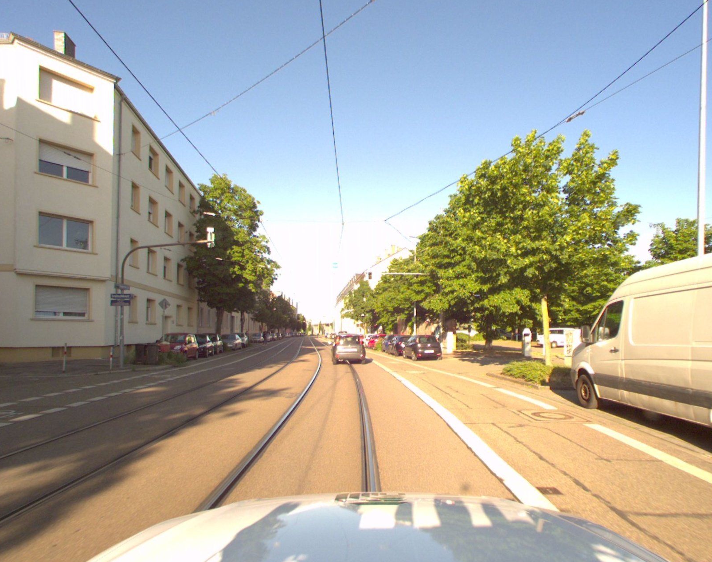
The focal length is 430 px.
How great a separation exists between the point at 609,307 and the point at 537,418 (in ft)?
8.17

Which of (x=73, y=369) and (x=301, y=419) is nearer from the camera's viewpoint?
(x=301, y=419)

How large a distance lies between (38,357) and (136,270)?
7.39 metres

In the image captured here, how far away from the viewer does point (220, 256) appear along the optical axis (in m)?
32.7

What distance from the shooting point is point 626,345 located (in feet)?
23.3

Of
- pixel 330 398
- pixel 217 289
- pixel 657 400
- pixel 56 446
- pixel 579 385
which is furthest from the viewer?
pixel 217 289

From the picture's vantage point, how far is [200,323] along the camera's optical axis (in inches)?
1596

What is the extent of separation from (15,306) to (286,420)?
17.4 metres

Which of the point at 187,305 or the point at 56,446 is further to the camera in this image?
the point at 187,305

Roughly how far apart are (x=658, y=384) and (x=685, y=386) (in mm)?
561

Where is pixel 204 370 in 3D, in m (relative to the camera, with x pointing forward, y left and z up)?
(17.16, 6.11, -3.56)

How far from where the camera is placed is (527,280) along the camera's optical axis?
14.7 metres

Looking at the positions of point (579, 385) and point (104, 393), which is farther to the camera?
point (104, 393)

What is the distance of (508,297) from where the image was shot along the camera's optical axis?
24.3 meters

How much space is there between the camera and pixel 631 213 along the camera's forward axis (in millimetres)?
11258

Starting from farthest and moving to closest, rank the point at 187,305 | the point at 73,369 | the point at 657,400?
the point at 187,305
the point at 73,369
the point at 657,400

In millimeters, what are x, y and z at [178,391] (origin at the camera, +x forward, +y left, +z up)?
(10880, 4540, -2811)

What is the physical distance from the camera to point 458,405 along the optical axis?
27.9 feet

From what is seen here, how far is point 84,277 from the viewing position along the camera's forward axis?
20409 millimetres

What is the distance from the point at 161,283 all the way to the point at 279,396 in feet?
73.9

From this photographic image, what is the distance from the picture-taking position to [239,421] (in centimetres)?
718

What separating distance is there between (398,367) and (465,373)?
3197 mm

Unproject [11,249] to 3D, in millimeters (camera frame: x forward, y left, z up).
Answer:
(19042, 14789, 1259)
